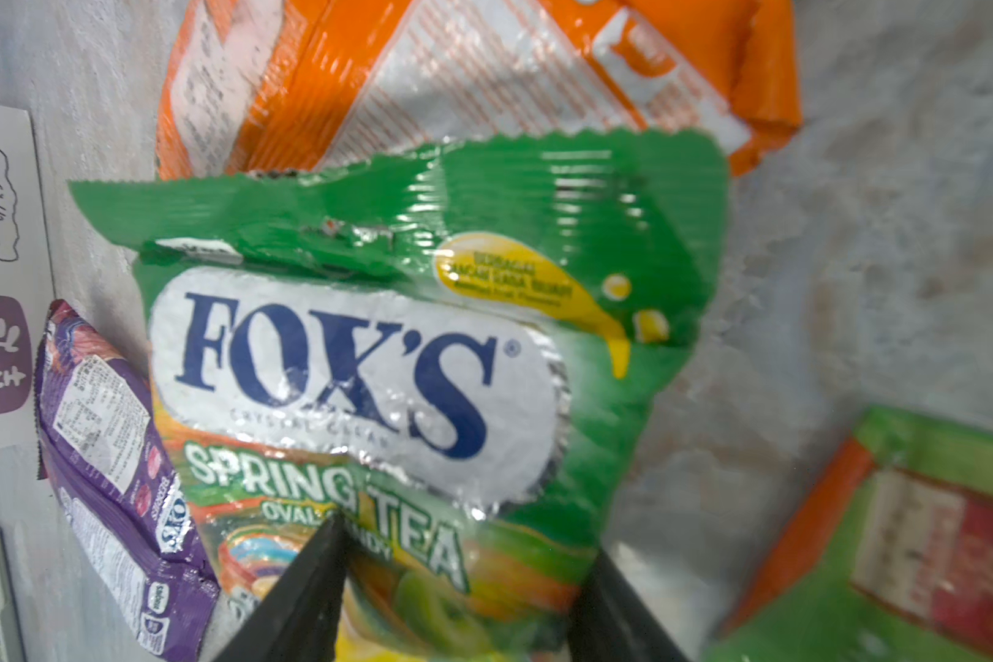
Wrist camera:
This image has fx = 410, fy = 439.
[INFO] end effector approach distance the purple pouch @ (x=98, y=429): 10.7 centimeters
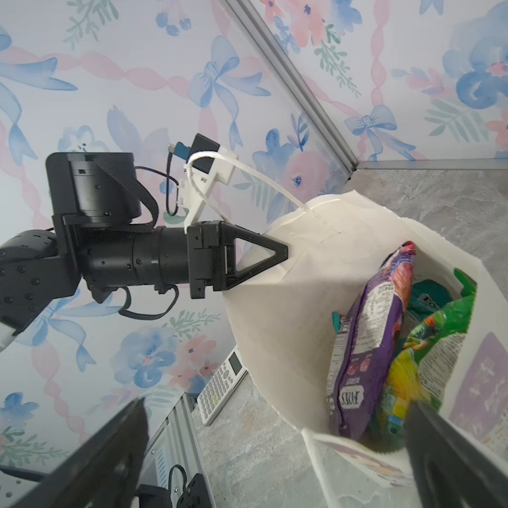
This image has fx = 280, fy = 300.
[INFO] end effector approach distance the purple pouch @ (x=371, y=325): 14.2 centimeters
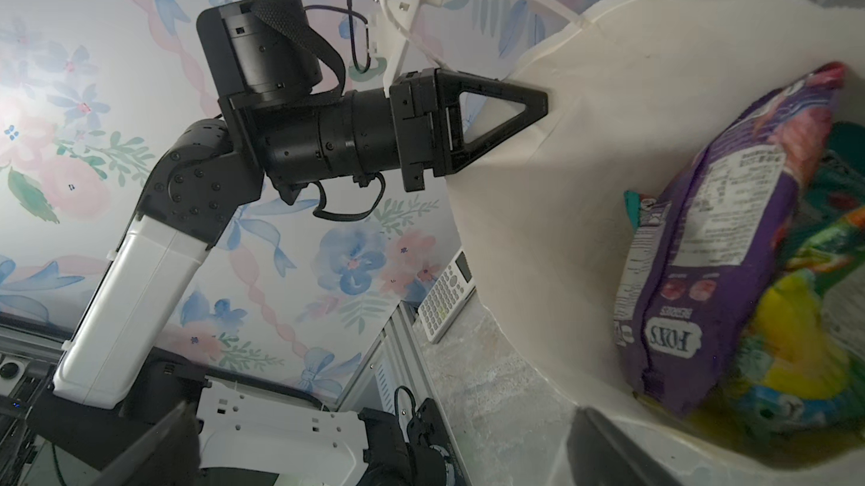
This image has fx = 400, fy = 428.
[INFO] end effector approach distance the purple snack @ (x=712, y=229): 11.9 centimeters
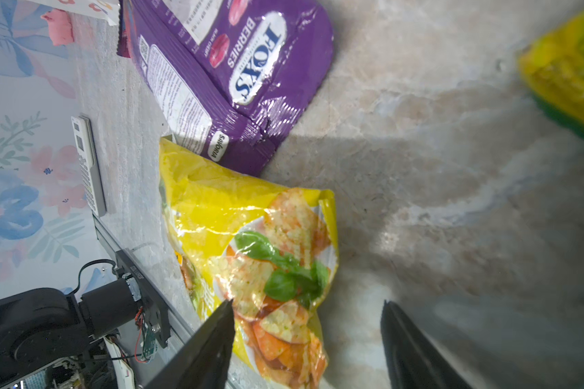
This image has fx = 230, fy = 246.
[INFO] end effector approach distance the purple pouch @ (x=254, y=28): 6.4 centimeters
